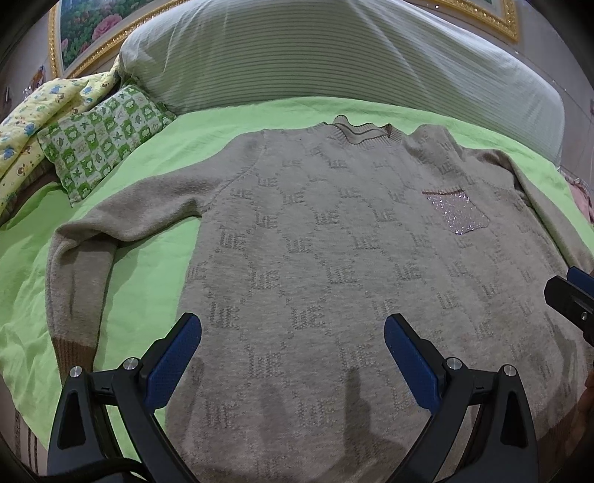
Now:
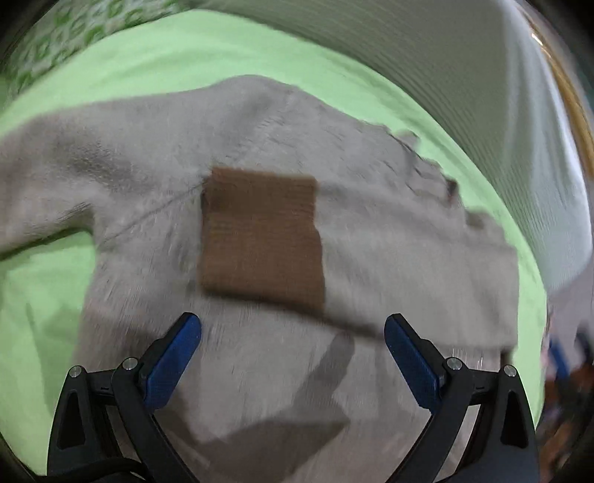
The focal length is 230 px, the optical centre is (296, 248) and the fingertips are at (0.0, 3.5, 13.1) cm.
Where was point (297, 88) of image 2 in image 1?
[266, 130]
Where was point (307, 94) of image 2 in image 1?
[273, 130]
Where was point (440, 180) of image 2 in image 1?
[374, 129]
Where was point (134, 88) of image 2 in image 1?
[183, 164]
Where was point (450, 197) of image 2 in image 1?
[389, 134]
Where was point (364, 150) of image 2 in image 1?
[317, 139]
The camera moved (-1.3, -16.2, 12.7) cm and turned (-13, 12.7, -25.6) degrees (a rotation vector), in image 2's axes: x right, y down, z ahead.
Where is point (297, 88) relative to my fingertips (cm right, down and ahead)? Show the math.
Same point in image 1: (266, 130)
Lens distortion: too large to triangulate
Estimated depth ≈ 23.9 cm
Right of the camera ≈ 0.1 cm
Down from the camera ≈ -20.1 cm
From the fingertips = (right, down, depth) - fingertips = (0.1, -20.1, 23.9) - (0.0, 3.5, 13.1) = (0.1, -23.6, 10.8) cm
Would the fingertips close on that exact spot? no
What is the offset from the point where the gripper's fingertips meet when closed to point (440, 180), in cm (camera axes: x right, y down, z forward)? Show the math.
Same point in image 1: (374, 129)
Lens distortion: large, but it mostly cancels out here
Corrected for the turn = (374, 129) rotated by (13, -12.7, 25.6) degrees = (385, 107)
Disparity in y = 107 - 180 = -73 px
Pixels from centre = 107 - 248 = -141 px
Depth = (focal length * move down - pixels from centre * move ahead) / disparity = (230 * (-16.2) - (-141) * 12.7) / (-73) = (-3726 - (-1790.7)) / (-73) = -1935.3 / (-73) = 26.5 cm
Right of the camera ≈ 20.0 cm
Down from the camera ≈ -9.6 cm
From the fingertips = (right, down, depth) - fingertips = (20.0, -9.6, 26.5) - (0.0, 3.5, 13.1) = (20.0, -13.1, 13.4) cm
Would the fingertips close on that exact spot? no
